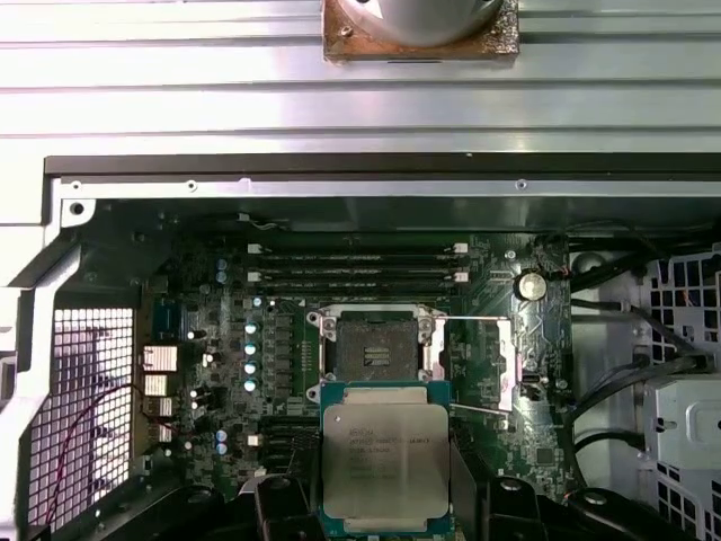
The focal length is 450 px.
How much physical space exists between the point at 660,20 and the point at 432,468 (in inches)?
15.70

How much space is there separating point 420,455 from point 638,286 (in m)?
0.281

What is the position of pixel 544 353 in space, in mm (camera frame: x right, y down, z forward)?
(137, 57, 326)

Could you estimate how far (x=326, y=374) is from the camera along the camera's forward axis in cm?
32.5

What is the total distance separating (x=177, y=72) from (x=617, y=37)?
0.357m

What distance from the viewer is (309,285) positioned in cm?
33.2

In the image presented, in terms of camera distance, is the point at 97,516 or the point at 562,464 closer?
the point at 97,516

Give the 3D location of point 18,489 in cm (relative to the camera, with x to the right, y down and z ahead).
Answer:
(-14.8, 9.3, 19.3)

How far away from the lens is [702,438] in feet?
0.790

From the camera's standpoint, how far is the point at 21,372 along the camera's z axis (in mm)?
197

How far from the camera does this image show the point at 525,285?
32.4 centimetres

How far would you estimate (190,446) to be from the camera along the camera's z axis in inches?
12.50

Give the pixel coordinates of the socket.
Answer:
(374,353)

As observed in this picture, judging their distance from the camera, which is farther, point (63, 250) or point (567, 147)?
point (567, 147)

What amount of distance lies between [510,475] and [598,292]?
6.04 inches

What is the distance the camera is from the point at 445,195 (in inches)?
7.26

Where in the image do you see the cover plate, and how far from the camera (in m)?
(481, 361), 0.326 m

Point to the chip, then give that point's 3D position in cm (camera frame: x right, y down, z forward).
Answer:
(385,460), at (0.9, 6.2, 15.0)

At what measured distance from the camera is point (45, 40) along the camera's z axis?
36.5 centimetres

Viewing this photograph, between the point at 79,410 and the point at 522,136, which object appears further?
the point at 522,136

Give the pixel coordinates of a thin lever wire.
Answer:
(465, 407)
